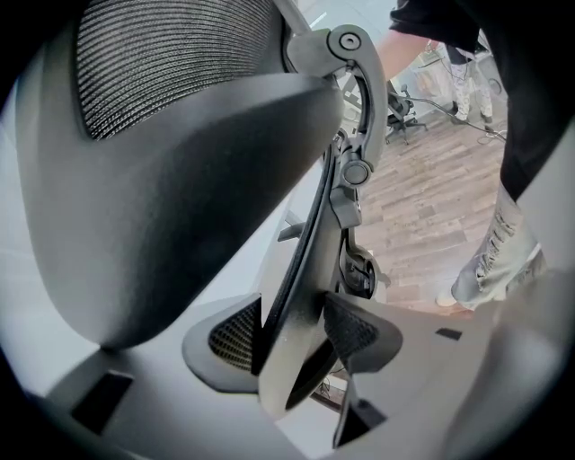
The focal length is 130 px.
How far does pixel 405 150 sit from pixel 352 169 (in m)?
2.130

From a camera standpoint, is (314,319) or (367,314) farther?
(314,319)

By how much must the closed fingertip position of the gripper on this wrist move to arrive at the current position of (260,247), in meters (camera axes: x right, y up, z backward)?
(-0.100, -0.006, -0.302)

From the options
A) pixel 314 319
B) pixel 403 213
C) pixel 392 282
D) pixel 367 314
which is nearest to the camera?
pixel 367 314

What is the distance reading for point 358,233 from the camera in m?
1.266

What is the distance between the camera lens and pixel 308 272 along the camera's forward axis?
84 mm

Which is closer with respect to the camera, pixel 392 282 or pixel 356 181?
pixel 356 181

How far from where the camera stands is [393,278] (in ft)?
2.605

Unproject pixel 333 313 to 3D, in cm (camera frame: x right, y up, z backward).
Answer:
(2.8, -5.4, -7.6)

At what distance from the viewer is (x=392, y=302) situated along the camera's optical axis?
70.6 cm

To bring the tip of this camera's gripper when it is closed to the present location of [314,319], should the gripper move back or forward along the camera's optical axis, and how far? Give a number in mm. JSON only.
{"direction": "back", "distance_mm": 26}

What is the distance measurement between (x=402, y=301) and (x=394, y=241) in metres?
0.471

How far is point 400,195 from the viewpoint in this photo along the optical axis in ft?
3.595

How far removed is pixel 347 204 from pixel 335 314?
0.274 feet

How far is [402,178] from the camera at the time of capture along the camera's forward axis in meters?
1.163

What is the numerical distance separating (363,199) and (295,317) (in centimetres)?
168.5

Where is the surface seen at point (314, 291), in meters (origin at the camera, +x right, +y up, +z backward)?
(0.017, -0.043, -0.086)

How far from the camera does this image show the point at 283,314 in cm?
7.1

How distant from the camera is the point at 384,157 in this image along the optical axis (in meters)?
1.558

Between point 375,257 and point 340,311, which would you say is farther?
point 375,257

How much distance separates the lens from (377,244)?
1037mm

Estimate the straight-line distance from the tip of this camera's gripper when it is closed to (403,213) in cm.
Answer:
133.1

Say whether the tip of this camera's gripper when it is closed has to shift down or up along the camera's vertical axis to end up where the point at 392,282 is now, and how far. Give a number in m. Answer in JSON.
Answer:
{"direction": "down", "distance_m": 0.328}

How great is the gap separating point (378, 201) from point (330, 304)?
5.073 feet

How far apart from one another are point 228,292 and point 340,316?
0.407 metres

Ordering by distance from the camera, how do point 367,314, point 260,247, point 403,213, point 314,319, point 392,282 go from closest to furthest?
point 367,314 < point 314,319 < point 260,247 < point 392,282 < point 403,213

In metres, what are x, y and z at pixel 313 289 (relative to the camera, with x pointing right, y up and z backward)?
(0.016, -0.041, -0.085)
